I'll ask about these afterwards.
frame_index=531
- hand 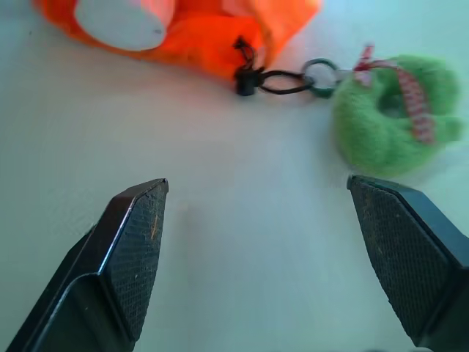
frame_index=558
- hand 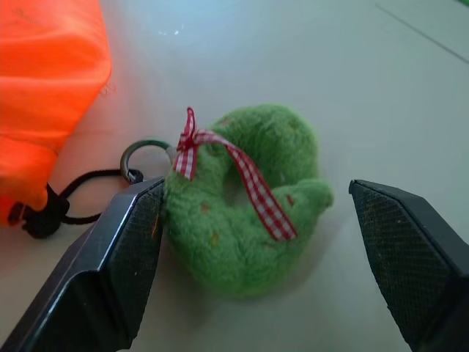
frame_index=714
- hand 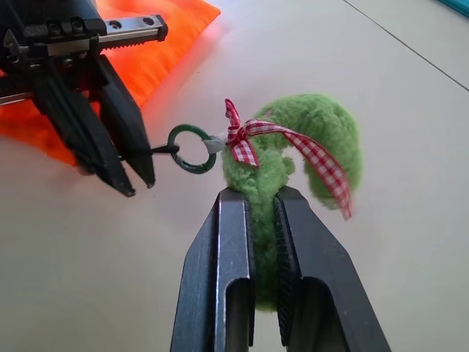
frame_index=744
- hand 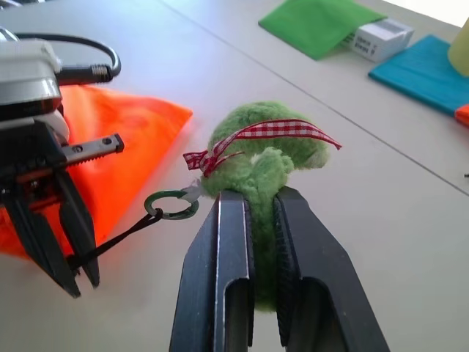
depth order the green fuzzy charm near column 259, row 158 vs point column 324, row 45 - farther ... Point column 324, row 45.
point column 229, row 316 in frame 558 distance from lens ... 8.9 centimeters.
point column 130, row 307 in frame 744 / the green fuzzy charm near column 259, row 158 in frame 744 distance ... 15.7 centimeters.
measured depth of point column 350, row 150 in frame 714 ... 10.0 centimeters.
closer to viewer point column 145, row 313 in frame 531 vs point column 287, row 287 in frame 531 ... Point column 145, row 313 in frame 531.
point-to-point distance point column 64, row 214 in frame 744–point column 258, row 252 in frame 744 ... 14.0 centimeters.
